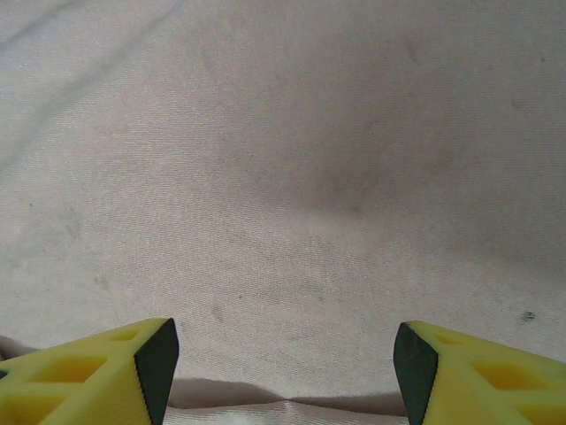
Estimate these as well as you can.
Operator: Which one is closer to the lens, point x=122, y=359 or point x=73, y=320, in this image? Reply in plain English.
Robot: Point x=122, y=359 is closest.
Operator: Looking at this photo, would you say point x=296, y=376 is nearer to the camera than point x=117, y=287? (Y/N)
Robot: Y.
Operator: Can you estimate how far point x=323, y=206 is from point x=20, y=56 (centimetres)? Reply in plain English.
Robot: Looks like 17.4 cm.
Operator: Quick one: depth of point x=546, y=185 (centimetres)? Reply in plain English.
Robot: 10.7 cm, roughly.
